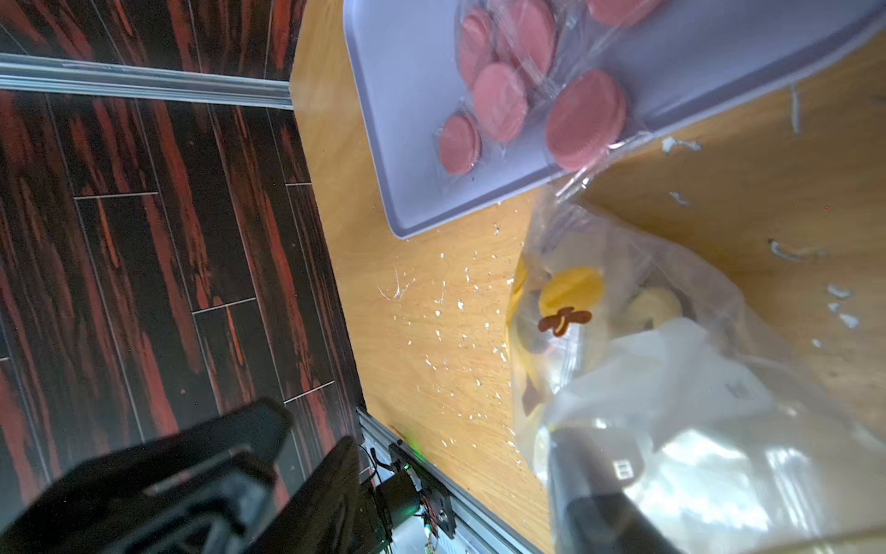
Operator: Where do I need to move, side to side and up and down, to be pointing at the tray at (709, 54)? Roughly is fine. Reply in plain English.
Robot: Adjust 4 in right and 4 in up.
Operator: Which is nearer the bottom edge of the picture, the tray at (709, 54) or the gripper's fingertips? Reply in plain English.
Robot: The gripper's fingertips are nearer the bottom of the picture than the tray at (709, 54).
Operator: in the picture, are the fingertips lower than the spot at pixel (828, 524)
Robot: No.
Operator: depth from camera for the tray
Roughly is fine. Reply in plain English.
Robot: It's about 5 in away.
